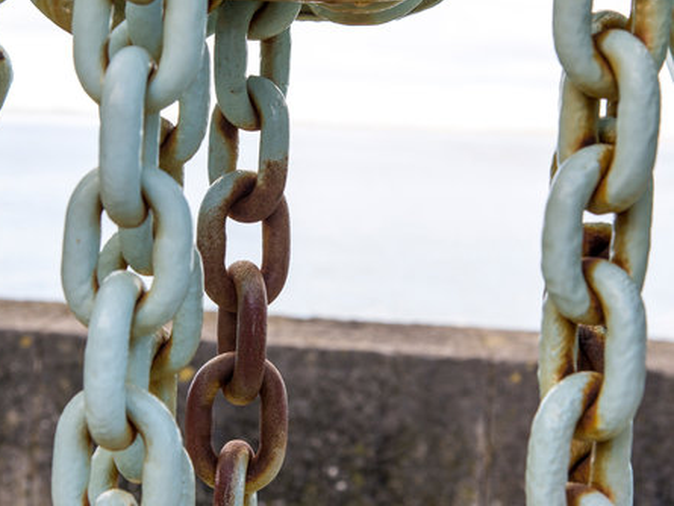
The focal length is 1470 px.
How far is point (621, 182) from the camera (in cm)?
87.6
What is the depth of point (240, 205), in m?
1.155
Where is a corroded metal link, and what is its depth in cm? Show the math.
Location: (630, 123)
Edges: (624, 209), (633, 37)
Size in the image = √((633 - 624)² + (209 - 37)²) = 172 px
Actual size ≈ 10.3 cm
Distance from the camera = focal length × actual size / size in the image = 1470 × 10.3 / 172 = 88.0 cm
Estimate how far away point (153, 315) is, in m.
0.858
